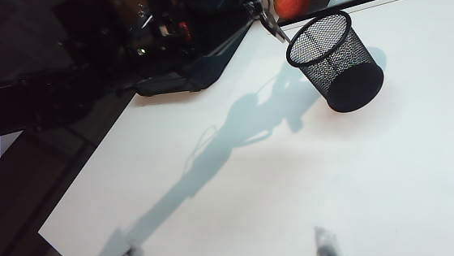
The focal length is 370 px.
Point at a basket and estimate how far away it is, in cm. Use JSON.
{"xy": [333, 62], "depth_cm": 43.3}
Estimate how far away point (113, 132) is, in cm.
101.5
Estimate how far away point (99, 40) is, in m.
0.403
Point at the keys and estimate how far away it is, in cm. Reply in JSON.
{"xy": [263, 10], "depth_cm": 41.0}
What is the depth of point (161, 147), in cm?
76.5
